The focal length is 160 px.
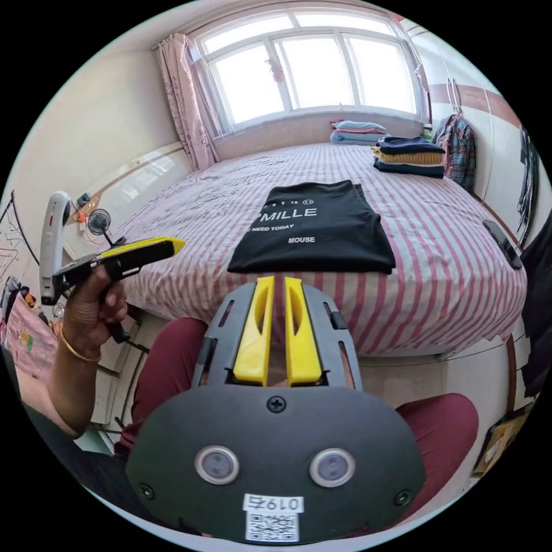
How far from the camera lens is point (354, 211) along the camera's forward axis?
366mm

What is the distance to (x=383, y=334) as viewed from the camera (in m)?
0.318

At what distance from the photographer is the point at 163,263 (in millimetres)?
490

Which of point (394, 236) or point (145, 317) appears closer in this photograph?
point (394, 236)

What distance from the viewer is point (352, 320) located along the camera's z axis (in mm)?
312

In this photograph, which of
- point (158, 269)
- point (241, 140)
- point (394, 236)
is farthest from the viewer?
point (241, 140)

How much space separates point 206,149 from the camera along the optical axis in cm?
182.6

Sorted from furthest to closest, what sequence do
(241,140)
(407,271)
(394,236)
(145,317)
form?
(241,140)
(145,317)
(394,236)
(407,271)

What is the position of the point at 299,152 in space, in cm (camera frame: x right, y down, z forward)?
(22.1, -124.7, 127.1)

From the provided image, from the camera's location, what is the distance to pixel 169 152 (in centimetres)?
159.8

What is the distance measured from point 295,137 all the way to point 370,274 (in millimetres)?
2376

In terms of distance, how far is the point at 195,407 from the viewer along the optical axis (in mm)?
41

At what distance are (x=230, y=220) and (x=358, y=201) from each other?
43.5 centimetres

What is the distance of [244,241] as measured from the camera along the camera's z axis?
38.6 centimetres

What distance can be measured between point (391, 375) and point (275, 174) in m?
1.290

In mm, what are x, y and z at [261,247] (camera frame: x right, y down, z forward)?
(-35, -74, 355)

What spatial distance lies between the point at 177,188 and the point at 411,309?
2228mm

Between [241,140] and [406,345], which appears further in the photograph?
[241,140]

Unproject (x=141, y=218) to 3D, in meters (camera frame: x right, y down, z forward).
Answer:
(-1.277, -0.576, 1.120)

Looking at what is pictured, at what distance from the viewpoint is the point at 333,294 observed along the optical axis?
0.985 ft

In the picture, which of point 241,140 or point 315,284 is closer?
point 315,284

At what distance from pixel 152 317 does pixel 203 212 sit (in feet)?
3.870

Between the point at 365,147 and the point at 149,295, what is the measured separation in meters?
1.964
